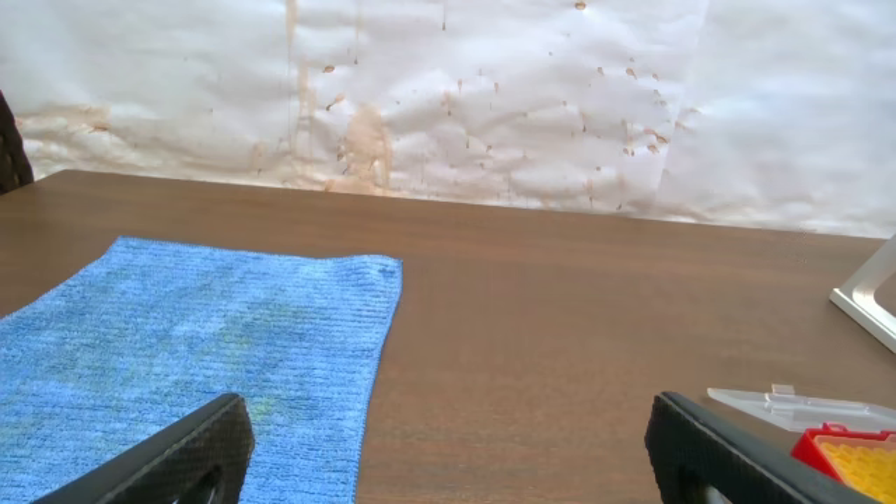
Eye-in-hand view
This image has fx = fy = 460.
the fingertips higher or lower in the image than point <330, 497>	higher
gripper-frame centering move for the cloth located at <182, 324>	22.2 centimeters to the left, 14.1 centimeters down
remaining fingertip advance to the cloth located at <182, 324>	21.7 centimeters
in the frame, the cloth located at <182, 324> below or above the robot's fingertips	above
